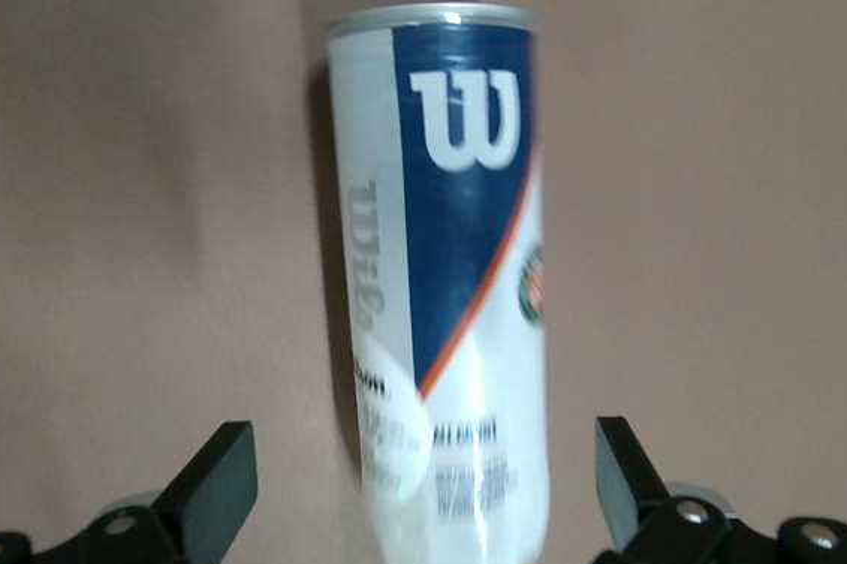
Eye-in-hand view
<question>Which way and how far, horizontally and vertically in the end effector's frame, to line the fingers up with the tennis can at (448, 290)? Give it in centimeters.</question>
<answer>Right: 0.6 cm; up: 3.2 cm</answer>
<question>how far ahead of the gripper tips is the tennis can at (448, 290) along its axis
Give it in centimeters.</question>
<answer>About 3.1 cm</answer>
